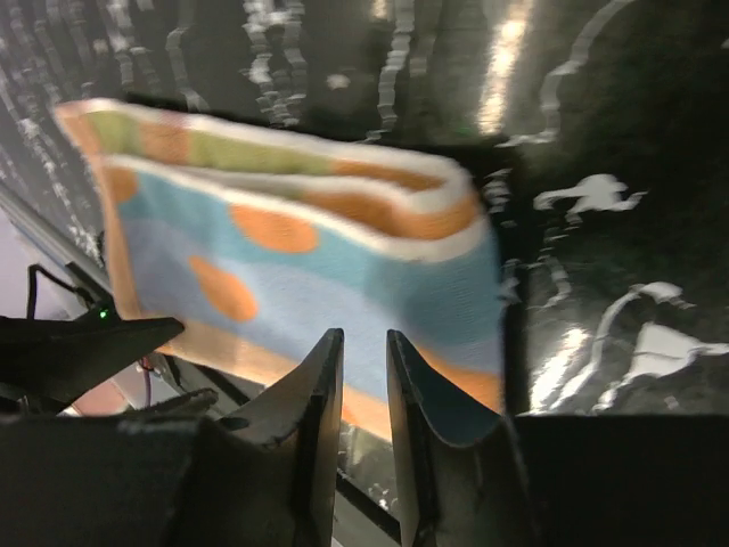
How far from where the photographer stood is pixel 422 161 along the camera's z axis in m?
0.131

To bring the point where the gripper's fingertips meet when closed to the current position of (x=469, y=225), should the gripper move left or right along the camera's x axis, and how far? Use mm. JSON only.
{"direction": "right", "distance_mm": 31}

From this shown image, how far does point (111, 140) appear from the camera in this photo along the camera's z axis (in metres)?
0.229

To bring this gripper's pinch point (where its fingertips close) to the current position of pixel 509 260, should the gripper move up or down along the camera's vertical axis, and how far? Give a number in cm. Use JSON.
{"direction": "up", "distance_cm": 2.5}

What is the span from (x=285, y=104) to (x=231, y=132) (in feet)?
0.100

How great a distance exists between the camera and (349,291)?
0.549 feet

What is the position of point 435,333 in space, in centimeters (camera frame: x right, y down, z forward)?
(2.3, 1.9, 15.3)

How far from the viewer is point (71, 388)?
0.788ft

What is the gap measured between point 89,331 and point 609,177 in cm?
23.9

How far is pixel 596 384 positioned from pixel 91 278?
55.1 centimetres

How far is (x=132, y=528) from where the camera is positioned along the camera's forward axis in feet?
0.096

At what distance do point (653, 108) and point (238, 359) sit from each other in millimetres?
214

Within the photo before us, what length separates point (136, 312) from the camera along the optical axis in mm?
271

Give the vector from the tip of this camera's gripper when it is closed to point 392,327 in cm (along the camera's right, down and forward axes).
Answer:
(1.0, -0.1, 1.4)

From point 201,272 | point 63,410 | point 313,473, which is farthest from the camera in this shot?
point 63,410

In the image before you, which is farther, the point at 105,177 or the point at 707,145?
the point at 105,177

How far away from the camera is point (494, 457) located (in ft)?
0.110

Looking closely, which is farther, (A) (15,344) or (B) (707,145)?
(A) (15,344)

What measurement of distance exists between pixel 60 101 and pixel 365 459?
0.309 metres

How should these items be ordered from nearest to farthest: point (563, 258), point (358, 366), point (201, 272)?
point (563, 258), point (358, 366), point (201, 272)

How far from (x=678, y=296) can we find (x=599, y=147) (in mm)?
42

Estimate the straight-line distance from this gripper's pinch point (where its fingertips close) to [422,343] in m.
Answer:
0.023

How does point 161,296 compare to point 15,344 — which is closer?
point 15,344

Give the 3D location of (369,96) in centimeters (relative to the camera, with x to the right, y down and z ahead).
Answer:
(0.0, -5.5, 13.4)

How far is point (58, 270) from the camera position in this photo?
24.38 inches

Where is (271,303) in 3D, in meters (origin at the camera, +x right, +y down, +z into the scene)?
(-0.045, 0.012, 0.204)

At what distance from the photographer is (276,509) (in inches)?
2.09
